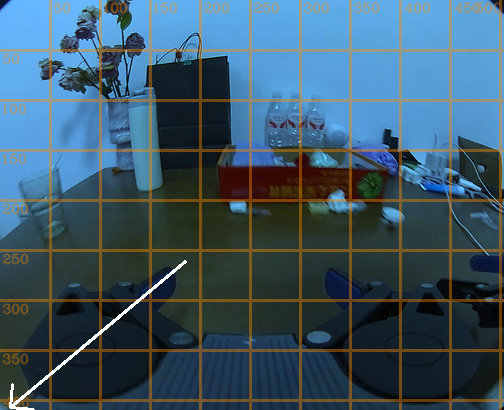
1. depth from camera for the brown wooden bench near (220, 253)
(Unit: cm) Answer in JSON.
{"estimate_cm": 28.3}
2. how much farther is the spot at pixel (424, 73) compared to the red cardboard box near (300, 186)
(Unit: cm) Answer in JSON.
{"estimate_cm": 23.4}
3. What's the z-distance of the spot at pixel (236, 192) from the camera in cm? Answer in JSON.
{"estimate_cm": 40.4}
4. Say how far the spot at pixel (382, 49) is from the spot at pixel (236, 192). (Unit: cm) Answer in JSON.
{"estimate_cm": 79.1}
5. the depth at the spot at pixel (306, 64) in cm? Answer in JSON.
{"estimate_cm": 65.2}
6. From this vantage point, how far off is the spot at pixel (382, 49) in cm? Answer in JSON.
{"estimate_cm": 61.2}
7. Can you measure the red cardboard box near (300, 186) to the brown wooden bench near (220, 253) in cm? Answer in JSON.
{"estimate_cm": 19.4}
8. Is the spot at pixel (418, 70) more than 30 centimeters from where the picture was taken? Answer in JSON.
{"estimate": true}
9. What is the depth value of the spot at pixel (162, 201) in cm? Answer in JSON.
{"estimate_cm": 43.2}
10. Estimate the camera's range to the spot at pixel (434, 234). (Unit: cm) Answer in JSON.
{"estimate_cm": 31.0}
